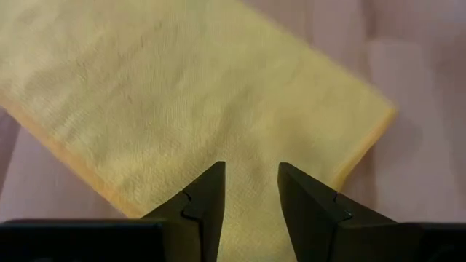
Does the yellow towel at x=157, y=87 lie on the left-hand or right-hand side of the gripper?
left
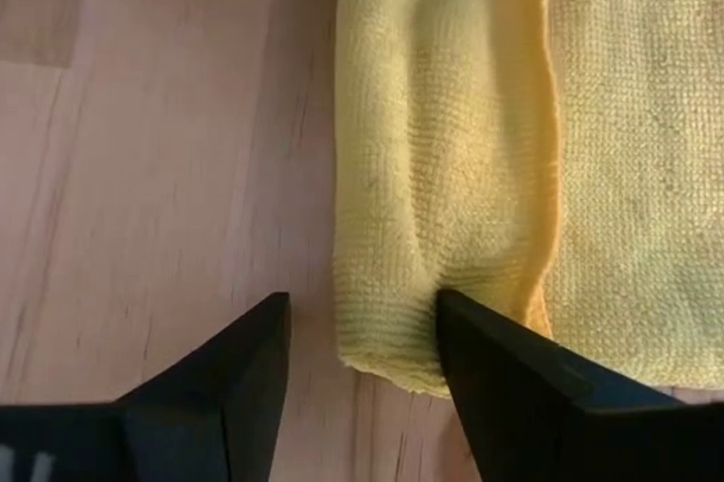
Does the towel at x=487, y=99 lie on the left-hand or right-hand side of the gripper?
right
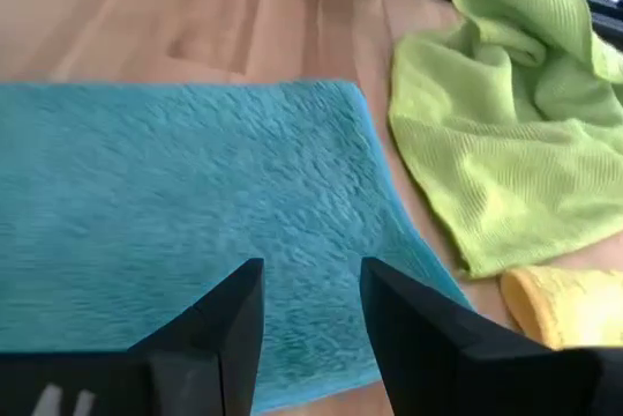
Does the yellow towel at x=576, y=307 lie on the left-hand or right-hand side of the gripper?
right
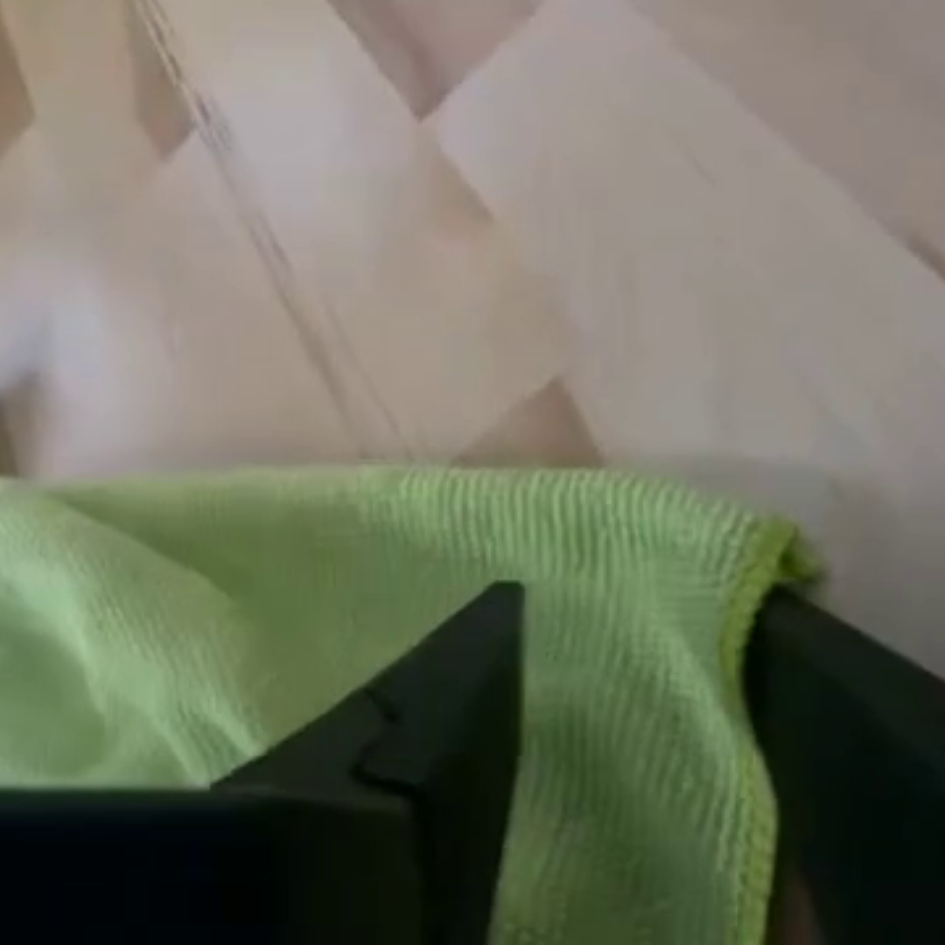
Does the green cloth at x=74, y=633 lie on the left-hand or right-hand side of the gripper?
left
